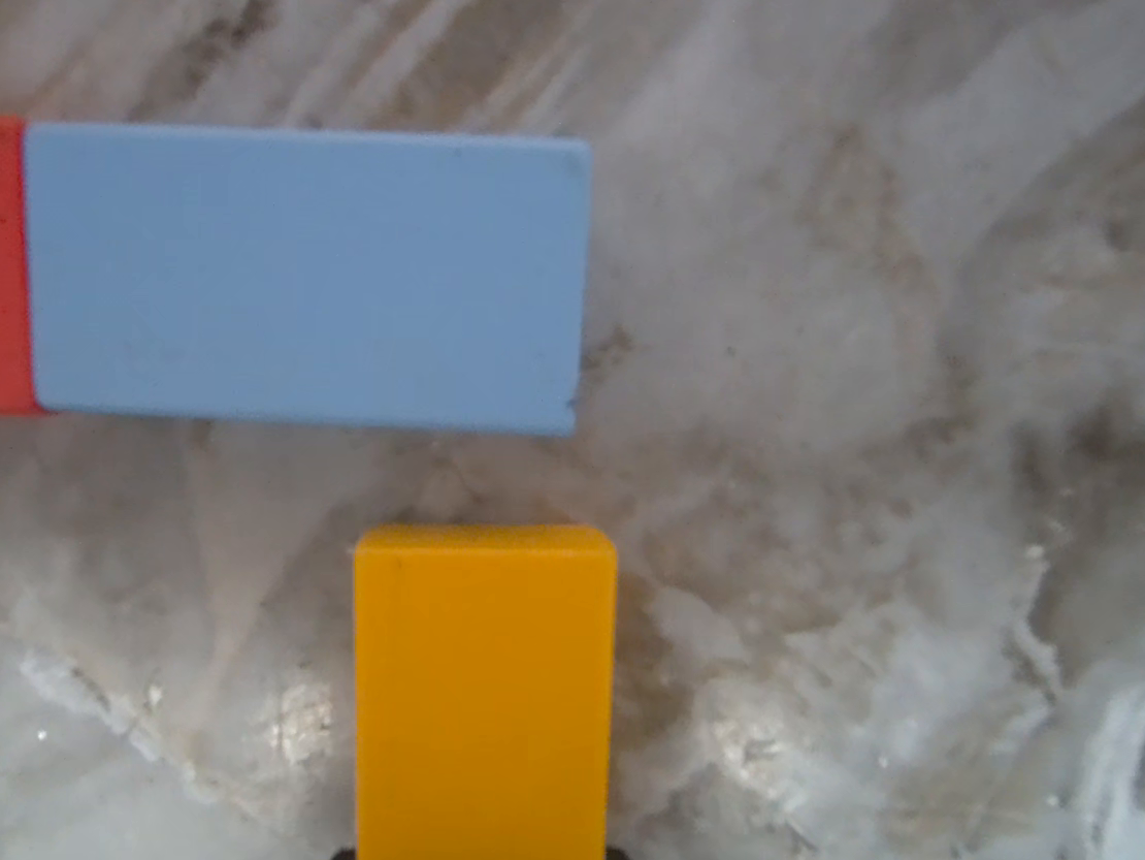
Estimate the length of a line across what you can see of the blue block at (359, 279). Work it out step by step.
True size ≈ 5.9 cm
Opposite edges: (30, 267), (583, 288)
Size in pixels = √((583 − 30)² + (288 − 267)²) = 553 px
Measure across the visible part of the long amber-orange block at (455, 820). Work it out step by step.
True size ≈ 2.8 cm
Opposite edges: (357, 820), (603, 820)
Size in pixels = 603 − 357 = 246 px
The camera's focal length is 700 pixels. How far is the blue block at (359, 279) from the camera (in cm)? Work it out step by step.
Depth = focal length × true size ÷ size in pixels = 700 × 5.9 ÷ 553 = 7.5 cm
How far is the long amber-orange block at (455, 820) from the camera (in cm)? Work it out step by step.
Depth = focal length × true size ÷ size in pixels = 700 × 2.8 ÷ 246 = 8.0 cm
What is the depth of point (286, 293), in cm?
7.4
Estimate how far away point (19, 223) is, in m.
0.074
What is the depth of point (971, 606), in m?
0.089
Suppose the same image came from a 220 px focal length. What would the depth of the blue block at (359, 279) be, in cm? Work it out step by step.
Depth = focal length × true size ÷ size in pixels = 220 × 5.9 ÷ 553 = 2.3 cm
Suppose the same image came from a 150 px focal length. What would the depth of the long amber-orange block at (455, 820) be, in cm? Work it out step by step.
Depth = focal length × true size ÷ size in pixels = 150 × 2.8 ÷ 246 = 1.7 cm
